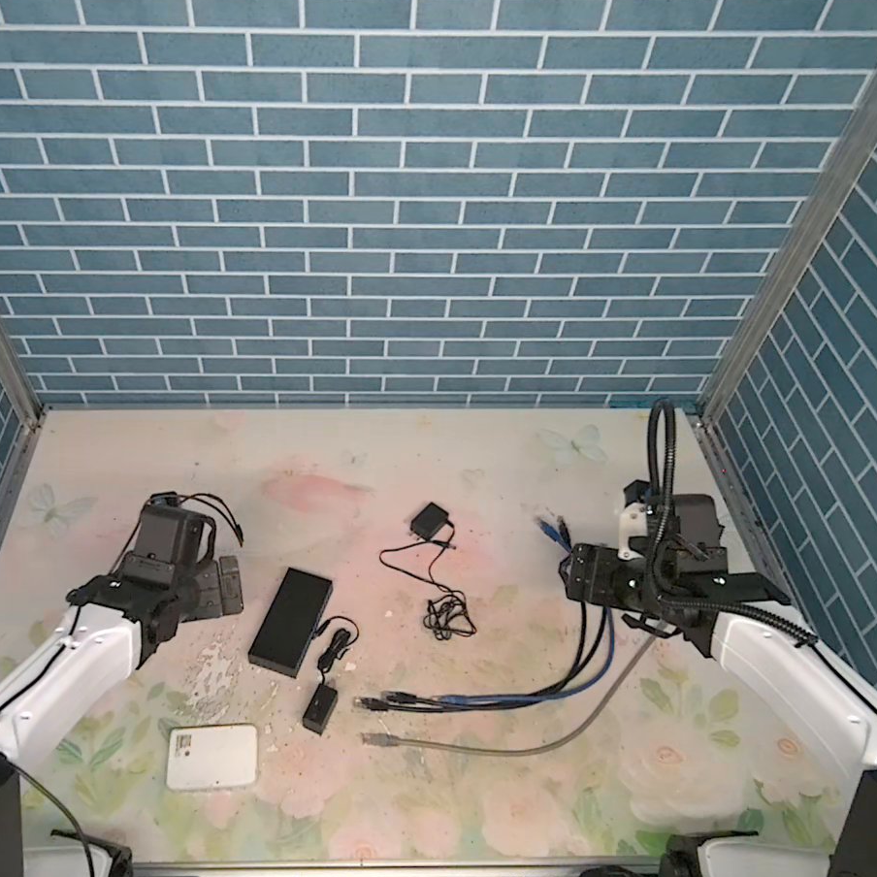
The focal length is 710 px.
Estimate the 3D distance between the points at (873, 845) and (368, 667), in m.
0.587
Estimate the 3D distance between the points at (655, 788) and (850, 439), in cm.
51.9
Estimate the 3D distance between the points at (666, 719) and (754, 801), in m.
0.123
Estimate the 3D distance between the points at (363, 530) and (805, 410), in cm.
66.2
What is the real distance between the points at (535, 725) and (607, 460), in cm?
48.4
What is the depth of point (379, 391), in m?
1.260
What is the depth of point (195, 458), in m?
1.174
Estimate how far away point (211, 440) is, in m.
1.213
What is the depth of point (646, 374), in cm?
123.4
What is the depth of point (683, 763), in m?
0.860
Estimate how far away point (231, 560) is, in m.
0.835
